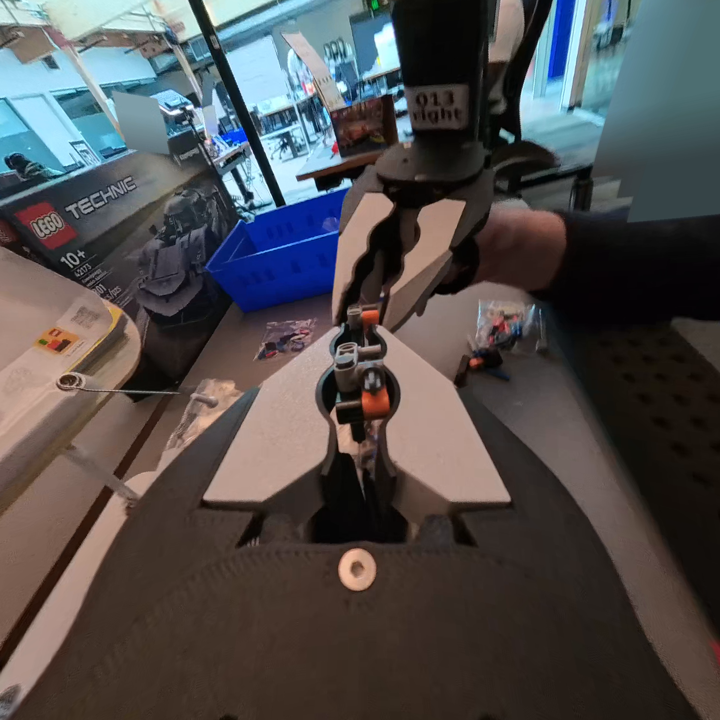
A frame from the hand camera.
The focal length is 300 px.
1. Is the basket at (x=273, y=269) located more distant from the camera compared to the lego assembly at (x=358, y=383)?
Yes.
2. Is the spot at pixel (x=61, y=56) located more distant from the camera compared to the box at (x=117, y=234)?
Yes.
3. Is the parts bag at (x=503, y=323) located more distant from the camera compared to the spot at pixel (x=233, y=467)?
Yes.
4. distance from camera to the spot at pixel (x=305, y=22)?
187.9 in.
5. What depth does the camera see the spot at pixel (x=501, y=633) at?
1.7 in.
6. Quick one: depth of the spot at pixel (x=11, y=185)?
116.0 in.
